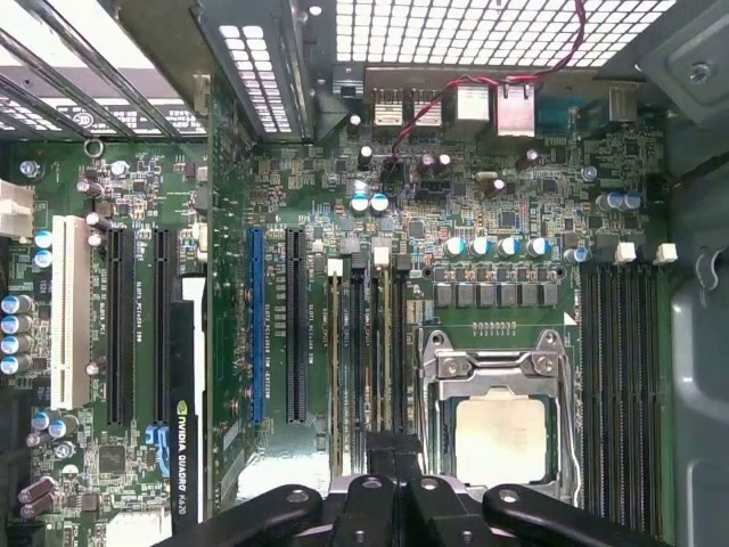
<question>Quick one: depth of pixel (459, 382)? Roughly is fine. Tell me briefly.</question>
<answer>That's 21 cm.</answer>
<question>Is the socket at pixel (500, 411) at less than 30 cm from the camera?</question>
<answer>yes</answer>
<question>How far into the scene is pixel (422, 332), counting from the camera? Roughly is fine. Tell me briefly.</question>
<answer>Its depth is about 22 cm.</answer>
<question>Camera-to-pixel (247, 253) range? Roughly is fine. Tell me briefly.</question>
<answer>Its depth is about 19 cm.</answer>
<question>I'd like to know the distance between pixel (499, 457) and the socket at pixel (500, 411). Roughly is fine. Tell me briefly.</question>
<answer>The distance is about 2 cm.</answer>
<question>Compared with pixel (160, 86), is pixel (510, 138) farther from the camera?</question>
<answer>yes</answer>
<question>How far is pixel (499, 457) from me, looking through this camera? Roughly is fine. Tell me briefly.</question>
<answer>Depth: 21 cm.</answer>
